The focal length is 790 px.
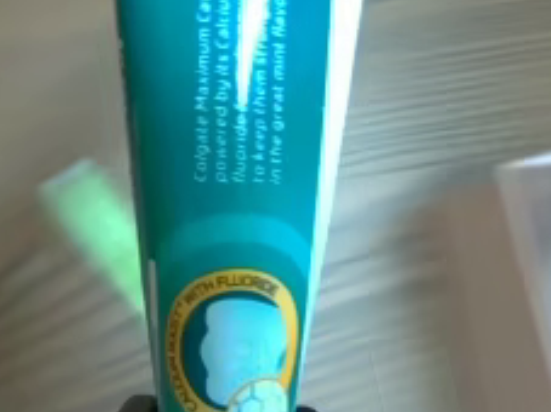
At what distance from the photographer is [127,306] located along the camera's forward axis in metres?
0.341

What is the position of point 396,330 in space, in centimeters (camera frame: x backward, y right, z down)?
(-35.9, 5.3, 5.5)

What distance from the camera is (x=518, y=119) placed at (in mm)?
379

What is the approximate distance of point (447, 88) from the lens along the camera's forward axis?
0.375 m

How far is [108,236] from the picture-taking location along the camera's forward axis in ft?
1.126

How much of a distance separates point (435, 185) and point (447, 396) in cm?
9.4

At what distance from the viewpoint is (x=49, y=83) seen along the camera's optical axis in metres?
0.346

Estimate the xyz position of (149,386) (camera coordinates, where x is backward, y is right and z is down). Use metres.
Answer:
(-0.340, -0.055, 0.077)

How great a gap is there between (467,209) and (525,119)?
0.053 metres

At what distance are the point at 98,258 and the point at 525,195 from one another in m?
0.197

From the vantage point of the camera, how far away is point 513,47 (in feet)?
1.257

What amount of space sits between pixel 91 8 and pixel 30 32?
0.030 meters

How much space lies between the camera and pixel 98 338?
0.338 m

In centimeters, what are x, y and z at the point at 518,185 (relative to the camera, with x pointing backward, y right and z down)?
(-37.5, 11.2, -1.0)

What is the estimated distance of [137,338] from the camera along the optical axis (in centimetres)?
34.0

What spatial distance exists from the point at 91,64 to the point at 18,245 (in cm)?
8.8

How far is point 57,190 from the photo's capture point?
342 millimetres

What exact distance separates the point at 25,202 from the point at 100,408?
94mm
